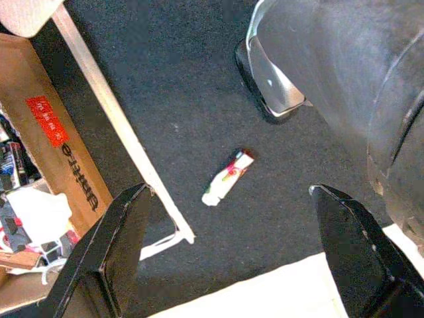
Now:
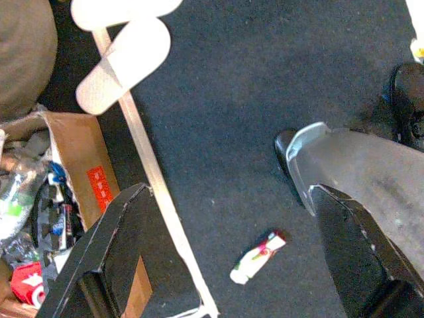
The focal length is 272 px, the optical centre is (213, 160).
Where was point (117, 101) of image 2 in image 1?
[50, 18]
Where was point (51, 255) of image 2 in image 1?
[5, 195]
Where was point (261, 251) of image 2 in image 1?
[230, 171]
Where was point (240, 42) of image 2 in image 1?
out of view
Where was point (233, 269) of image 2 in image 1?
[204, 193]
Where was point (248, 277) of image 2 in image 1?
[220, 199]
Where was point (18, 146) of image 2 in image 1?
out of view
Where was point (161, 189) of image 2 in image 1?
[119, 117]
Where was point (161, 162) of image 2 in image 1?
[115, 88]
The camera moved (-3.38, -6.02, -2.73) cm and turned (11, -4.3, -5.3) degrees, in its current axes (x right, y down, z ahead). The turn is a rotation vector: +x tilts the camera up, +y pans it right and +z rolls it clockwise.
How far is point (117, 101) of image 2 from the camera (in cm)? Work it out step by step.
Match in image 1: (50, 18)
Lens distortion: small
Without the rotation = (50, 18) rotated by (-11, 4.3, 5.3) degrees = (98, 71)
Shift in y = 71 - 101 = -30 px
Pixels from centre = 71 - 160 = -89 px
Depth = (focal length × move down - pixels from centre × move ahead) / shift = (272 × (-6.02) - (-89) × (-2.73)) / (-30) = (-1637.44 - 242.97) / (-30) = -1880.41 / (-30) = 62.7 cm
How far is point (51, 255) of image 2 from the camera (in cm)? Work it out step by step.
Match in image 1: (5, 195)
Lens distortion: small
Without the rotation = (5, 195) rotated by (-11, 4.3, 5.3) degrees = (24, 228)
Shift in x = 24 - 51 = -27 px
Pixels from centre = 24 - 213 = -189 px
Depth = (focal length × move right - pixels from centre × move ahead) / shift = (272 × (-3.38) - (-189) × (-2.73)) / (-27) = (-919.36 - 515.97) / (-27) = -1435.33 / (-27) = 53.2 cm
